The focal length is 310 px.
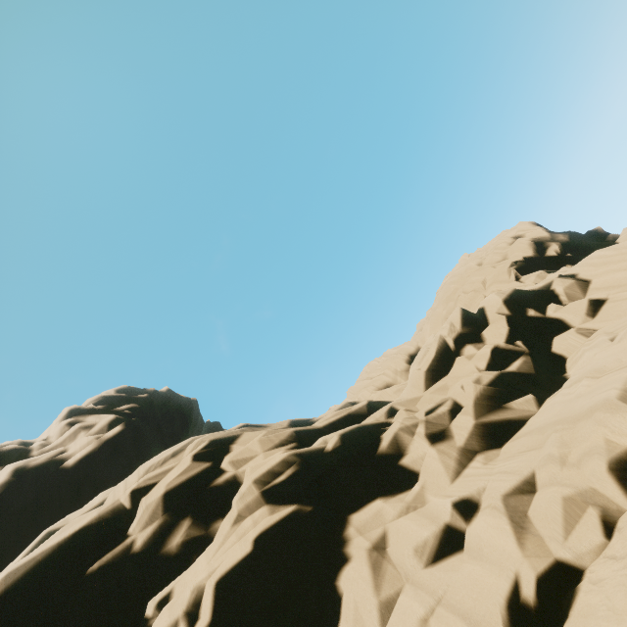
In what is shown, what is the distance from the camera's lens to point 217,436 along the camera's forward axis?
13.7m

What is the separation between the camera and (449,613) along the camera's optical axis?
6.03 meters

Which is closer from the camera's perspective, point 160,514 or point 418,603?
point 418,603

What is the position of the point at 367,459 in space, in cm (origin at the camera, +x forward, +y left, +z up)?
(1050, -182, -491)

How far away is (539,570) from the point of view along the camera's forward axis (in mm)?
5902

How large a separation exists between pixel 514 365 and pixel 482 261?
48.9ft

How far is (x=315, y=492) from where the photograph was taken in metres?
9.76

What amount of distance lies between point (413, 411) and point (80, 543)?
1275 centimetres

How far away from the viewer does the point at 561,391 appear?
9461 mm

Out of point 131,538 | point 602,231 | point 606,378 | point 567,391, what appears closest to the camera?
point 606,378

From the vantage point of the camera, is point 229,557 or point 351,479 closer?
point 229,557

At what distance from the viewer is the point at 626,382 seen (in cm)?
731

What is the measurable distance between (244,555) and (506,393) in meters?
9.53

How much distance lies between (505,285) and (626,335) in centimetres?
984

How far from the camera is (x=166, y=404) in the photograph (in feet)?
137

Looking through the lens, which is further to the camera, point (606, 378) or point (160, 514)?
point (160, 514)

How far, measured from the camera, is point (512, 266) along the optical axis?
19312 mm

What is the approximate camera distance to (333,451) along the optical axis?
35.4ft

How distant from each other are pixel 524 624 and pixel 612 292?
42.2 ft

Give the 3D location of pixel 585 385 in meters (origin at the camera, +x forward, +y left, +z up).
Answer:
(8.62, -7.48, -1.98)

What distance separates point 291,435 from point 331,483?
9.81 feet

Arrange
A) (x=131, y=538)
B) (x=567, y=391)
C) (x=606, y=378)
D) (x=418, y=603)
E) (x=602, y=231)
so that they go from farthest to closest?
(x=602, y=231)
(x=131, y=538)
(x=567, y=391)
(x=606, y=378)
(x=418, y=603)

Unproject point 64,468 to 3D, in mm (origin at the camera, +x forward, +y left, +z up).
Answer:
(25625, 20380, -12692)
